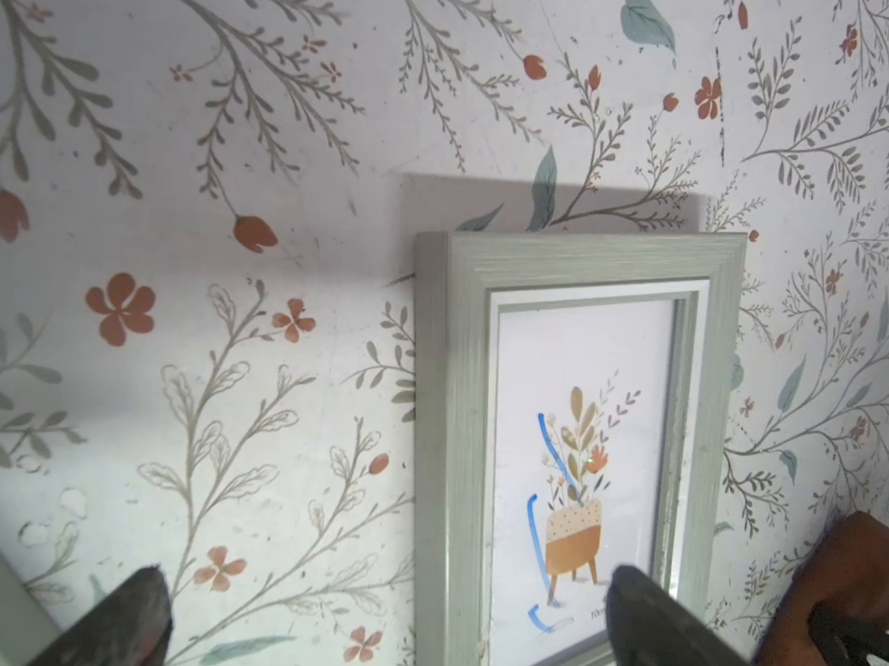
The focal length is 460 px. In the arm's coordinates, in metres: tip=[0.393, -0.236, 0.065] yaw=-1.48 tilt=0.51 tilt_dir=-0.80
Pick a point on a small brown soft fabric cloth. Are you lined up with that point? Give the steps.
Small brown soft fabric cloth: pixel (858, 575)
Spot straight below the gripper: (333, 477)
Offset right in the picture ≈ 0.313 m
Offset up in the picture ≈ -0.113 m
Picture right, in the arm's axes = (cos(yaw), sin(yaw)) = (cos(-1.48), sin(-1.48)) = (0.091, -0.996)
Picture up, in the arm's axes = (-sin(yaw), cos(yaw)) = (0.996, 0.091)
Move = offset right × picture right + offset up × picture up = 0.313 × (0.091, -0.996) + (-0.113) × (0.996, 0.091) = (-0.084, -0.322) m
Goal = tip + move = (0.393, -0.236) + (-0.084, -0.322) = (0.309, -0.558) m
Length of the move = √((-0.084)² + (-0.322)²) = 0.333 m
Lined up (within 0.02 m)? 0.333 ≥ 0.02, so no
